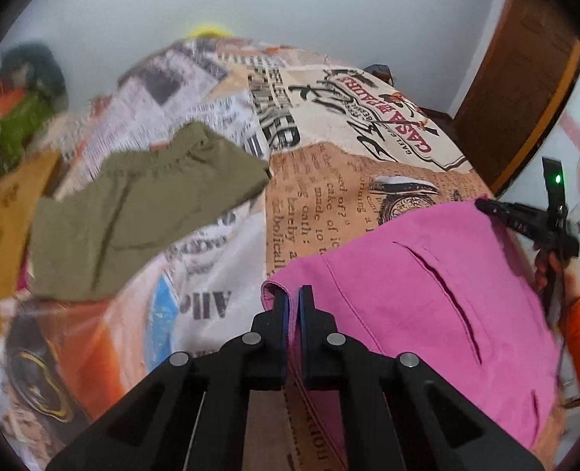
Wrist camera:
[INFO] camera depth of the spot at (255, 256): 150 millimetres.
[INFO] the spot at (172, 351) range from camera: 113 millimetres.
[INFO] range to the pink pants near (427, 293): 132 millimetres.
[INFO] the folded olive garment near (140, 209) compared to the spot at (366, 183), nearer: The spot at (366, 183).
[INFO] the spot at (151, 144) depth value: 314 millimetres.
